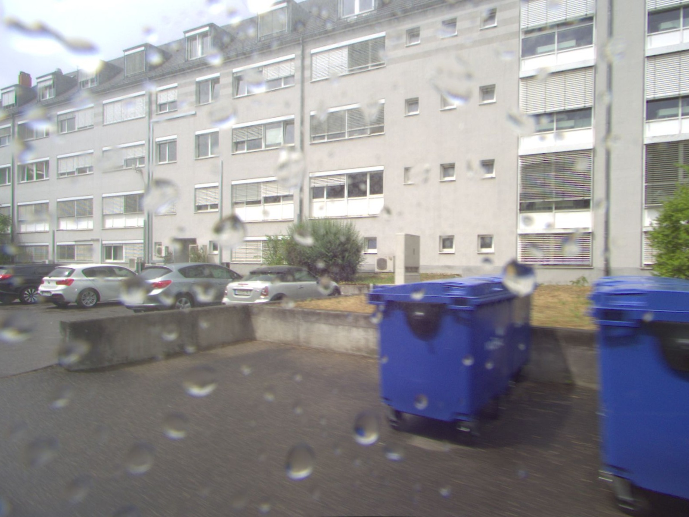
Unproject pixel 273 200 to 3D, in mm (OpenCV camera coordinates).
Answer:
(-4665, -3740, 28521)

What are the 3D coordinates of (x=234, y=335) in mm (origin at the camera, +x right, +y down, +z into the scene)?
(-2014, 1378, 7912)

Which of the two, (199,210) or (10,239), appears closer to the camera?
(199,210)

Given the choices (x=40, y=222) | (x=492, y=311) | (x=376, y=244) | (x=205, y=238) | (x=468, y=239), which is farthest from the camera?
(x=40, y=222)

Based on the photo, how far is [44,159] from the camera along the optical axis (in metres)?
34.0

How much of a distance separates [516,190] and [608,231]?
371cm

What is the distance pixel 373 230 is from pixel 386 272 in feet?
7.73

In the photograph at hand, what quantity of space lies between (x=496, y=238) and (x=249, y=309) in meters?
12.5

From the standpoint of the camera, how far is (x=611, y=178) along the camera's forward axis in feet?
50.8

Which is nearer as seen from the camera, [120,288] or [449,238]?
[120,288]

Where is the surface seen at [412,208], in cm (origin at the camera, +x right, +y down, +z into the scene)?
(312, -219, 1928)

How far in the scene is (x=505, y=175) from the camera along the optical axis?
17304 mm

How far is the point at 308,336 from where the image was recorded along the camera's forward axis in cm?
737

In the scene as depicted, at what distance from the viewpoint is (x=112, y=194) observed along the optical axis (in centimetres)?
2974

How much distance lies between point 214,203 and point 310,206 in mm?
8647

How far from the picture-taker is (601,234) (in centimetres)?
1561

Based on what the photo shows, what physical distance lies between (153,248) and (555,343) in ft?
88.1

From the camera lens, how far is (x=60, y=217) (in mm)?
32636

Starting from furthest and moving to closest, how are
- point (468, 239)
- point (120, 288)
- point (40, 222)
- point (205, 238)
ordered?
point (40, 222), point (205, 238), point (468, 239), point (120, 288)

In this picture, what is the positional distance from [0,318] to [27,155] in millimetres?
29882

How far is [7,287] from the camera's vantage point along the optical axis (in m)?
15.7

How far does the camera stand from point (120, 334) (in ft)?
20.4

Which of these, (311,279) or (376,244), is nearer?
(311,279)
